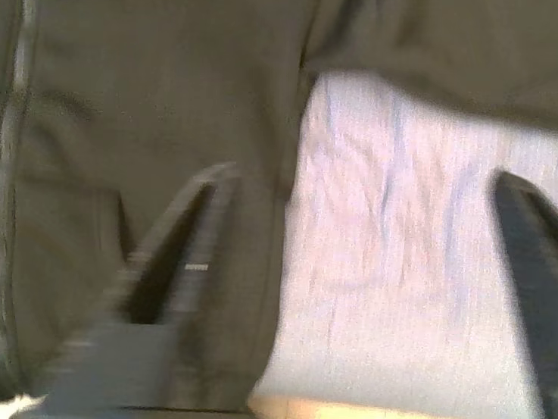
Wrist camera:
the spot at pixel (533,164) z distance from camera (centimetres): 45.0
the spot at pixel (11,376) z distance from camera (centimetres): 46.0
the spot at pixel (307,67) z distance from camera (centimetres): 47.9
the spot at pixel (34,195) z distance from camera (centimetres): 46.5
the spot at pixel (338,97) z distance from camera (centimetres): 47.8
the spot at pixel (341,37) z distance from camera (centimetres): 47.1
